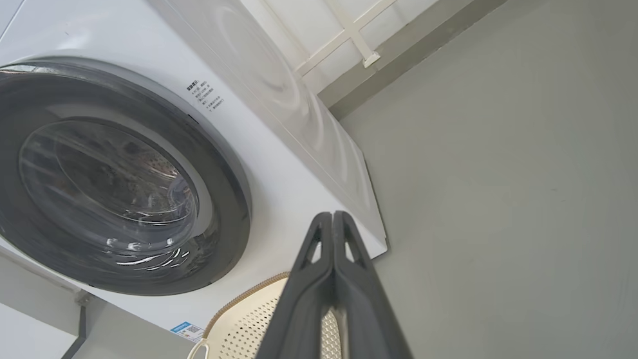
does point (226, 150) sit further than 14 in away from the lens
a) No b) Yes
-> b
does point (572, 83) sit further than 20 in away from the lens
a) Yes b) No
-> a
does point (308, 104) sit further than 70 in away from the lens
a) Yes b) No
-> b
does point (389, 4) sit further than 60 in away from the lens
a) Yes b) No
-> b
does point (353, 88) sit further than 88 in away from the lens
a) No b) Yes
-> a
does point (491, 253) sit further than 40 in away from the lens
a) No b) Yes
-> a
